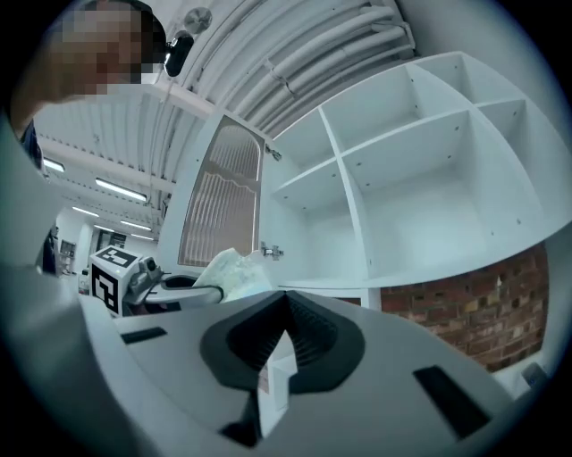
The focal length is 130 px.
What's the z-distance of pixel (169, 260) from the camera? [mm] 232 millimetres
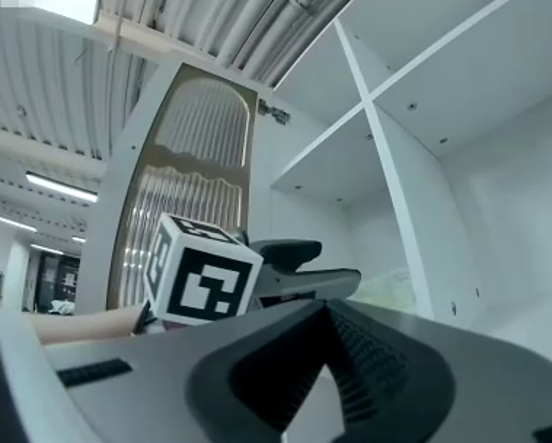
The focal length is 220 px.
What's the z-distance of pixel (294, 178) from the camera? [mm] 457 millimetres
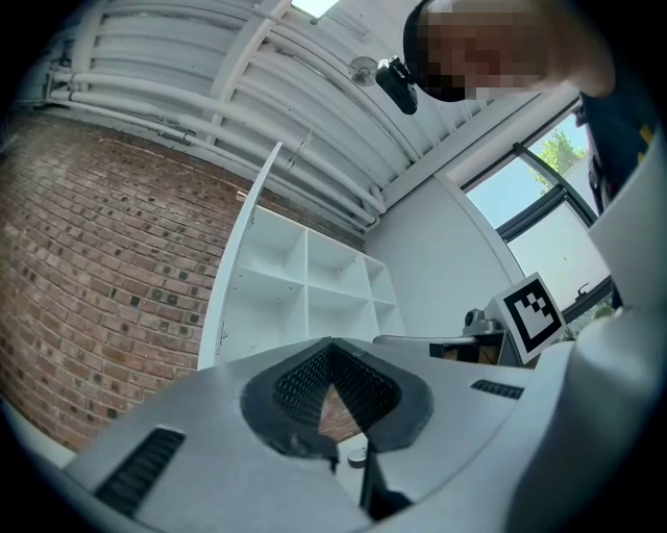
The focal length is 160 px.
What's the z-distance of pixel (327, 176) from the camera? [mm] 1461 millimetres
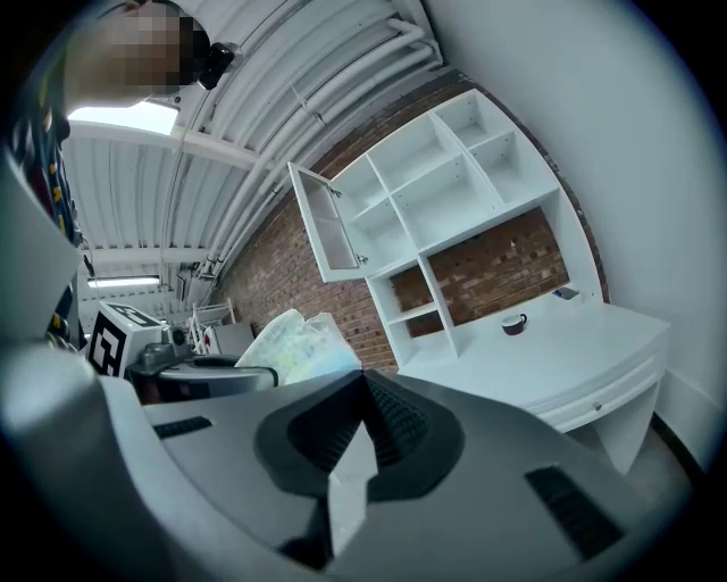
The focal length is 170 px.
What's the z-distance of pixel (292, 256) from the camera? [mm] 1646 millimetres
